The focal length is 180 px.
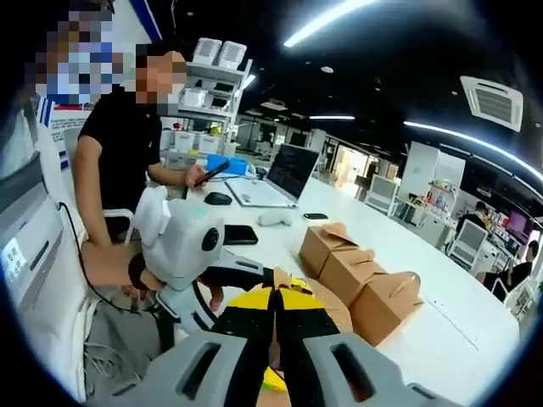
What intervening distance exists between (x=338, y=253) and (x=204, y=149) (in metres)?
2.156

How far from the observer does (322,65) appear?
2408 mm

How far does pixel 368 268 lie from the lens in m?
0.283

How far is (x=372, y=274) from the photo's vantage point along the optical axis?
0.268 metres

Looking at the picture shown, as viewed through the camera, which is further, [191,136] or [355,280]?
[191,136]

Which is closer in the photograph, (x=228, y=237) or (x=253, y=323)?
(x=253, y=323)

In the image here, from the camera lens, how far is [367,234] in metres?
0.680

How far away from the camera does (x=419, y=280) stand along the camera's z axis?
0.212 meters

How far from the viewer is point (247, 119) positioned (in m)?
5.572

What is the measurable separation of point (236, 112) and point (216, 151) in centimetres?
56.6

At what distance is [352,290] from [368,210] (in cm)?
98.4

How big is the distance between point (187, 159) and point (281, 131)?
446.3cm

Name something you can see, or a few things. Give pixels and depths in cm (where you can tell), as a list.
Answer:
- black shirt (127, 140)
- phone (239, 234): 44.9 cm
- open laptop (289, 174): 85.0 cm
- mouse (273, 218): 56.4 cm

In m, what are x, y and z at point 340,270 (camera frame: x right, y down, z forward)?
(0.120, 0.119, 0.295)

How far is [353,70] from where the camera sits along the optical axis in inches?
87.04

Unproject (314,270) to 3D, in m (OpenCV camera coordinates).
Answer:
(0.088, 0.147, 0.372)

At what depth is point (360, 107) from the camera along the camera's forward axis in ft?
12.073

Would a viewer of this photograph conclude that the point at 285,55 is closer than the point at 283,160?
No
